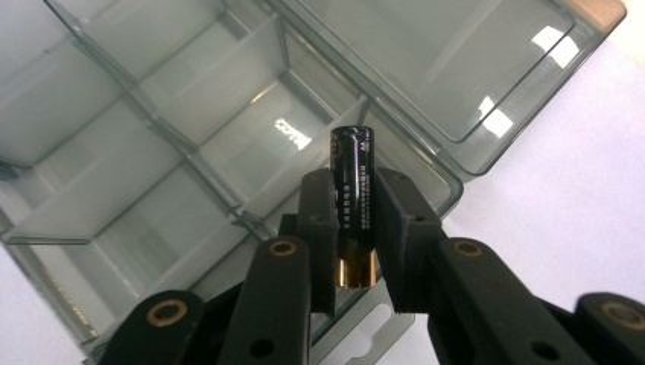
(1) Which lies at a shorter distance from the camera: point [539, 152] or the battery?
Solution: battery
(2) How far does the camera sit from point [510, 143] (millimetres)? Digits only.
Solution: 160
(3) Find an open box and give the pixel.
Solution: [152, 152]
